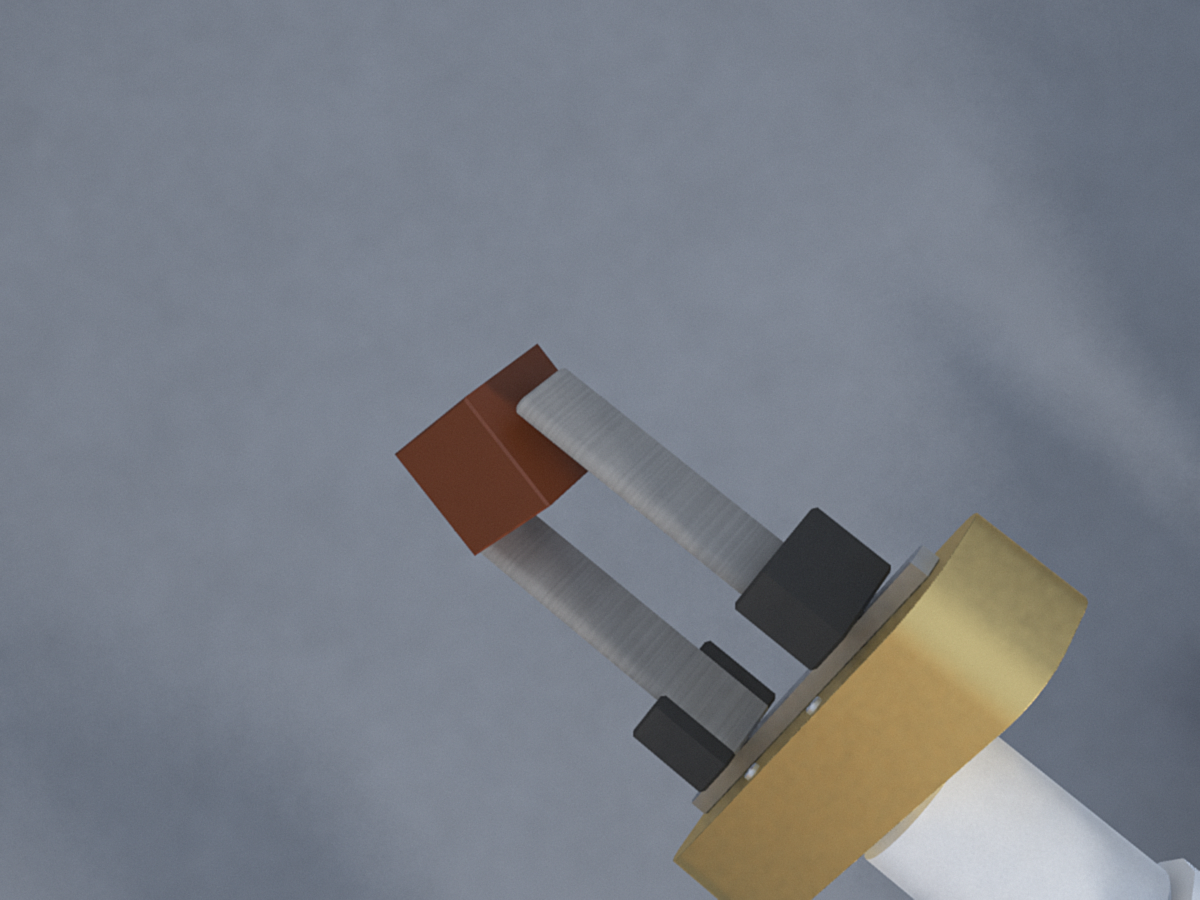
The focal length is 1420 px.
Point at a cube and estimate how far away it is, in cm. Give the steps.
Pixel: (491, 457)
Edge pixels: (464, 397), (549, 506)
Size in pixels = sqrt((549 - 464)**2 + (506 - 397)**2) = 138 px
True size ~ 3.6 cm
Depth = focal length * true size / size in pixels = 1420 * 3.6 / 138 = 37.0 cm
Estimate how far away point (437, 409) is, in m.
0.781
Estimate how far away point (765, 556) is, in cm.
36.9
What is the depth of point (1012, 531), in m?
0.771
